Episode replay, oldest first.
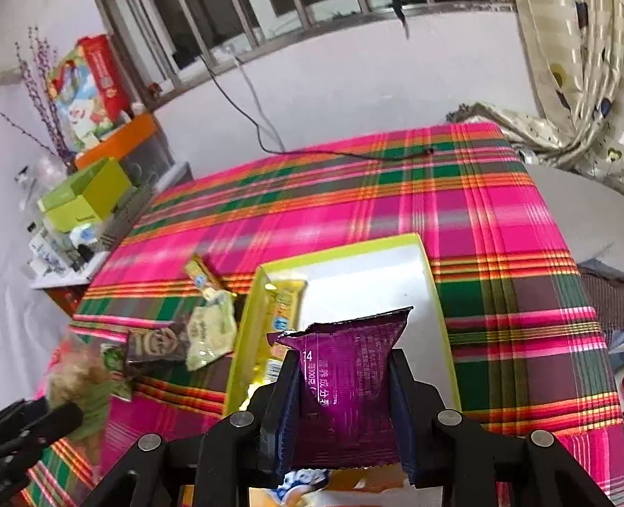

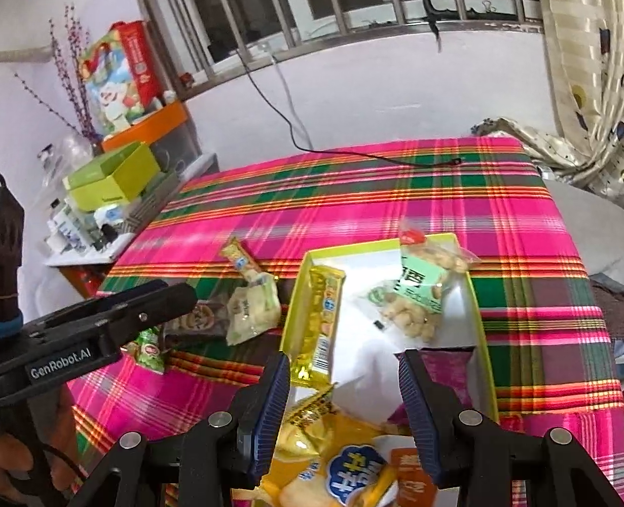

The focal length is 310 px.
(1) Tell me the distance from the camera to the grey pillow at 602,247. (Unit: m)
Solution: The grey pillow at 602,247 sits about 0.429 m away.
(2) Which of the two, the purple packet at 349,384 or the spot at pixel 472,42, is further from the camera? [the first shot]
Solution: The spot at pixel 472,42, it's more distant.
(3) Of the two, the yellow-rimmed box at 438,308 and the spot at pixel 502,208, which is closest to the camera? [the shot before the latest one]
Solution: The closer one is the yellow-rimmed box at 438,308.
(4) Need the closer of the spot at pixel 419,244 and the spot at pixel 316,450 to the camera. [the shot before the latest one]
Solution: The spot at pixel 316,450 is nearer.
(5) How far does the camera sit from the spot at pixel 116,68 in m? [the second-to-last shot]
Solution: The camera is 0.684 m from the spot at pixel 116,68.
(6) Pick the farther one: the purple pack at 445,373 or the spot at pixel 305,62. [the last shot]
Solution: The more distant is the spot at pixel 305,62.
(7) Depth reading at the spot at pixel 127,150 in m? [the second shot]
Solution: Looks like 0.667 m.
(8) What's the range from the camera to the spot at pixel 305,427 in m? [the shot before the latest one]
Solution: About 0.100 m from the camera.
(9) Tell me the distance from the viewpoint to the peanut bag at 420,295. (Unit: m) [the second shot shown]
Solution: Somewhere near 0.221 m.
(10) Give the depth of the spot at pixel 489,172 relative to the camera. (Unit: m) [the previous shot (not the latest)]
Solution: Looks like 0.340 m.
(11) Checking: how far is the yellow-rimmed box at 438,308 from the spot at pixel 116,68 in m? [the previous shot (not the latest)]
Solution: Roughly 1.039 m in a straight line.
